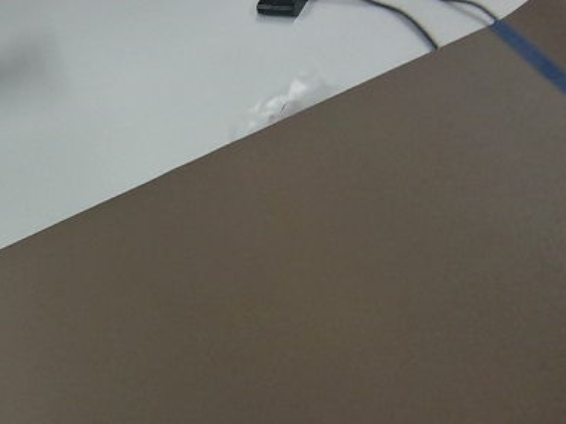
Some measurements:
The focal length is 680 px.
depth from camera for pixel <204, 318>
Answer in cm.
~37.7 cm
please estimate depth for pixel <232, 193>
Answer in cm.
~43.2 cm
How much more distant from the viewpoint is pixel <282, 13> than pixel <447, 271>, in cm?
~30.8 cm
